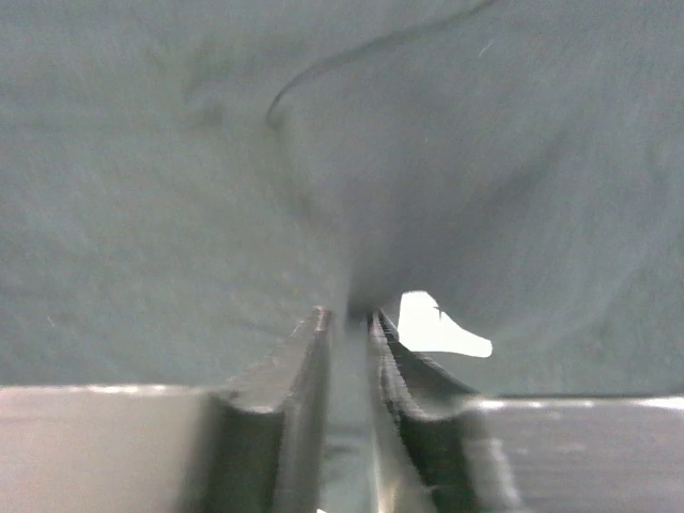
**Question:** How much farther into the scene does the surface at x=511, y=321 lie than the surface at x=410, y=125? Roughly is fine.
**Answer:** About 3 centimetres

